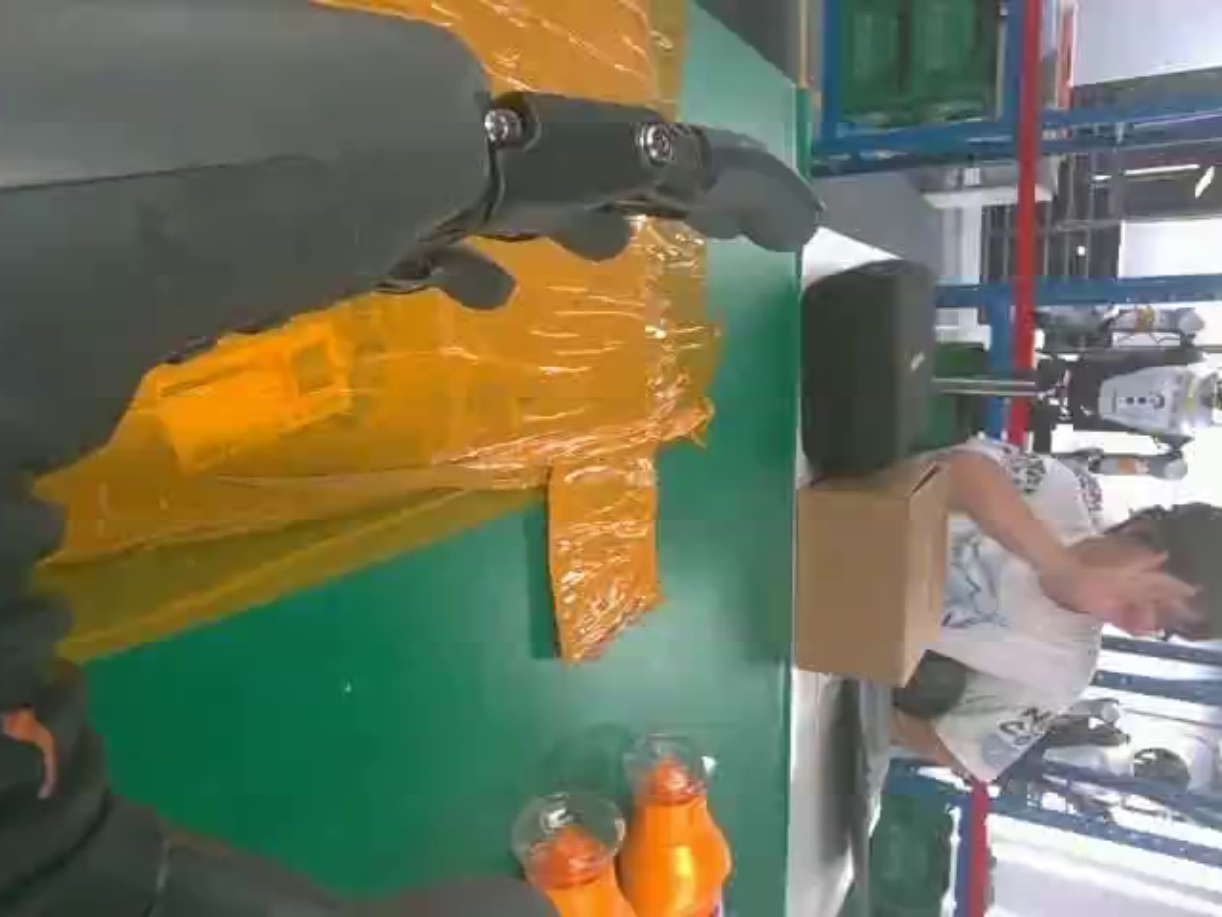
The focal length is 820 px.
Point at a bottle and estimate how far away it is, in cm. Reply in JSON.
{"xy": [554, 845], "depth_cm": 45.4}
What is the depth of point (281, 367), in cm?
30.7
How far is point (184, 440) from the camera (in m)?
0.274
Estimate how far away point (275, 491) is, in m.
0.310
